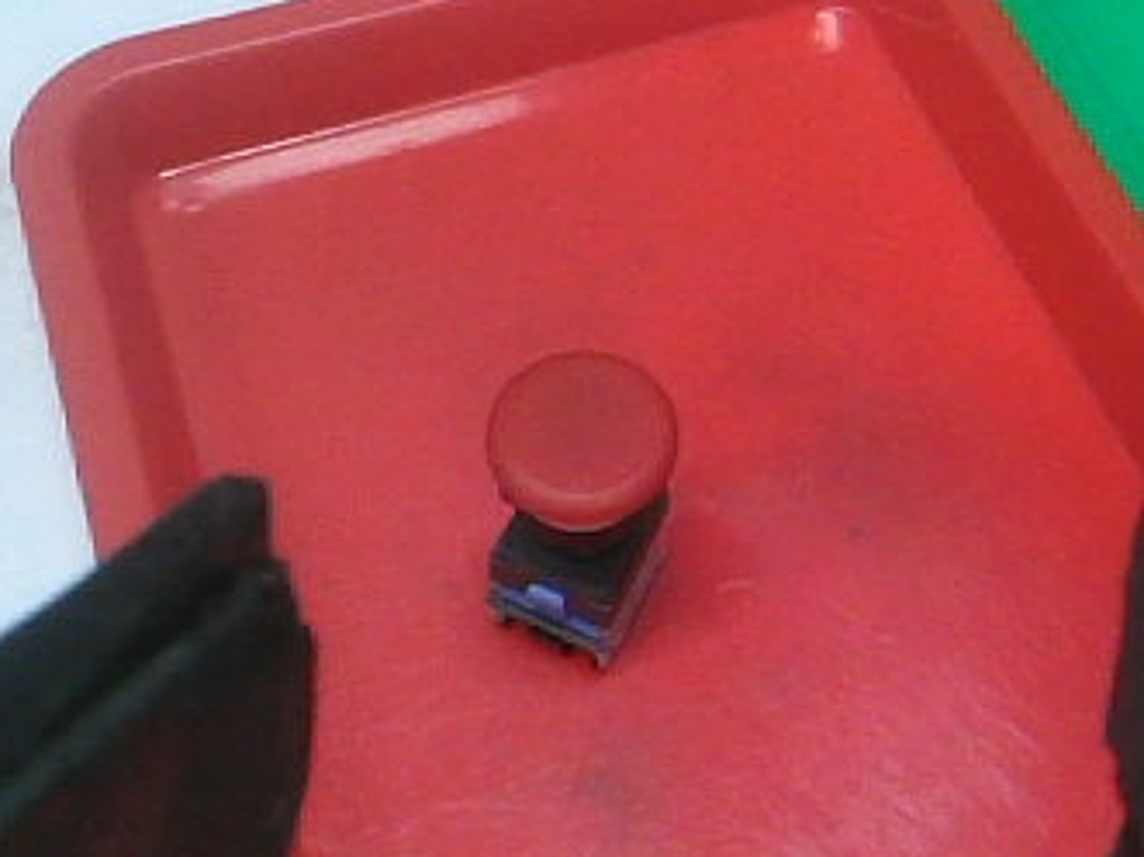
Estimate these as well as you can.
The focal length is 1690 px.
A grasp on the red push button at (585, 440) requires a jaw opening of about 3.6 centimeters.
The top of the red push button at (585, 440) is 7.4 centimeters above the tabletop.
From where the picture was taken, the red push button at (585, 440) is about 33.0 centimeters away.
